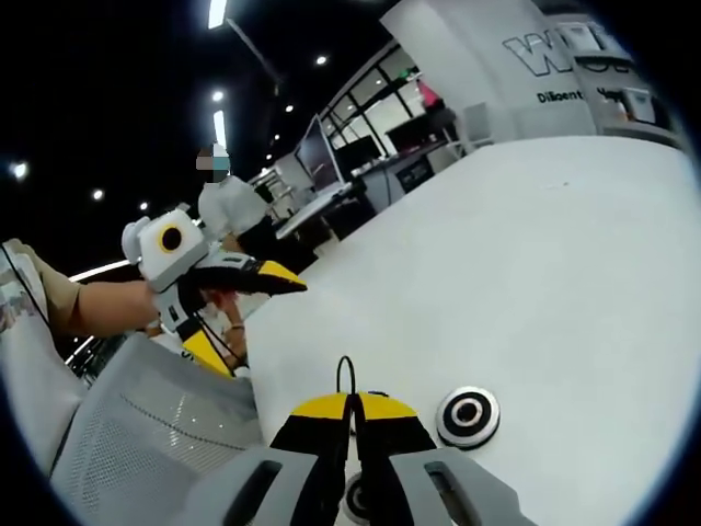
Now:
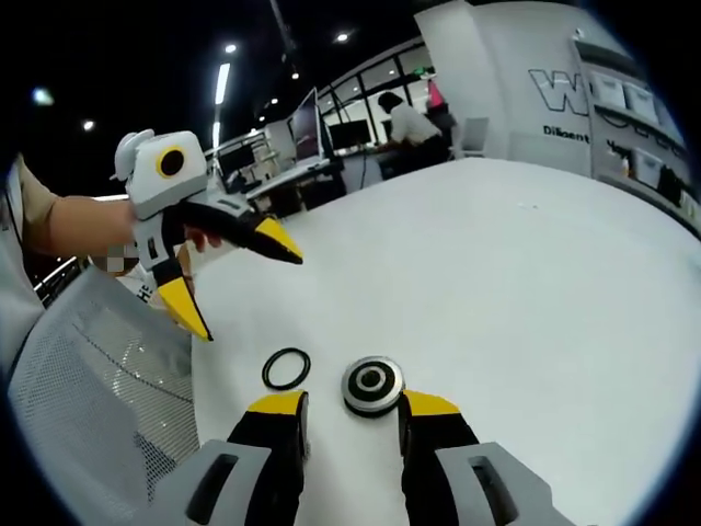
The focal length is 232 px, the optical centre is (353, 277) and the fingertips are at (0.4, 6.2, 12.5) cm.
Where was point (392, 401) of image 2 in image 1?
[492, 430]
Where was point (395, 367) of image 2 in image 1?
[489, 394]
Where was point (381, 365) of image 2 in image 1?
[474, 395]
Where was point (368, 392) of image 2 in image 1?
[467, 427]
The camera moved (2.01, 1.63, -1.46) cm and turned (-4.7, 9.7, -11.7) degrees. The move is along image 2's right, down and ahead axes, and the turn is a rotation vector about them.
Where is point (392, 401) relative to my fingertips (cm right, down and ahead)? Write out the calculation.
In image 1: (492, 430)
Lens distortion: too large to triangulate
Depth ~ 13.0 cm
Right of the camera ~ 2.5 cm
Down from the camera ~ 7.8 cm
Offset = (right, down, depth) - fingertips = (2.5, 7.8, 13.0) - (0.4, 6.2, 12.5) = (2.1, 1.6, 0.5) cm
Between the fingers? maybe
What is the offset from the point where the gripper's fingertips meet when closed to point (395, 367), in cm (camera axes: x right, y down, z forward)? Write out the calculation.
In image 1: (489, 394)
Lens distortion: too large to triangulate
Depth ~ 14.5 cm
Right of the camera ~ 2.8 cm
Down from the camera ~ 6.0 cm
Offset = (right, down, depth) - fingertips = (2.8, 6.0, 14.5) - (0.4, 6.2, 12.5) = (2.4, -0.2, 2.0) cm
Between the fingers? no
